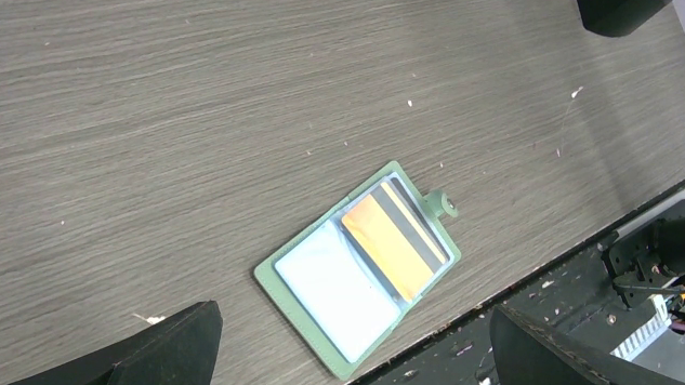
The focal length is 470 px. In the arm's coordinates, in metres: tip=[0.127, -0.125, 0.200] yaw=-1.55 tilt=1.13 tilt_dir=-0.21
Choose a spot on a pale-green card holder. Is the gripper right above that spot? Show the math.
Pale-green card holder: at (358, 268)
Where the gripper would land: (232, 330)
Offset right in the picture ~ 0.091 m
Offset up in the picture ~ 0.048 m
Picture right, in the arm's axes = (cos(yaw), sin(yaw)) = (cos(-1.55), sin(-1.55)) = (0.021, -1.000)
Picture up, in the arm's axes = (-sin(yaw), cos(yaw)) = (1.000, 0.021)
Move = offset right * picture right + offset up * picture up = 0.091 * (0.021, -1.000) + 0.048 * (1.000, 0.021) = (0.050, -0.090) m
Target = tip + move = (0.127, -0.125) + (0.050, -0.090) = (0.177, -0.215) m
Length of the move = sqrt(0.050**2 + (-0.090)**2) = 0.103 m
Lined up (within 0.02 m)? 0.103 >= 0.02, so no
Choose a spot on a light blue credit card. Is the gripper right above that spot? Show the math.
Light blue credit card: at (337, 290)
Where the gripper would land: (232, 330)
Offset right in the picture ~ 0.074 m
Offset up in the picture ~ 0.030 m
Picture right, in the arm's axes = (cos(yaw), sin(yaw)) = (cos(-1.55), sin(-1.55)) = (0.021, -1.000)
Picture up, in the arm's axes = (-sin(yaw), cos(yaw)) = (1.000, 0.021)
Move = offset right * picture right + offset up * picture up = 0.074 * (0.021, -1.000) + 0.030 * (1.000, 0.021) = (0.032, -0.073) m
Target = tip + move = (0.127, -0.125) + (0.032, -0.073) = (0.159, -0.198) m
Length of the move = sqrt(0.032**2 + (-0.073)**2) = 0.080 m
Lined up (within 0.02 m)? 0.080 >= 0.02, so no
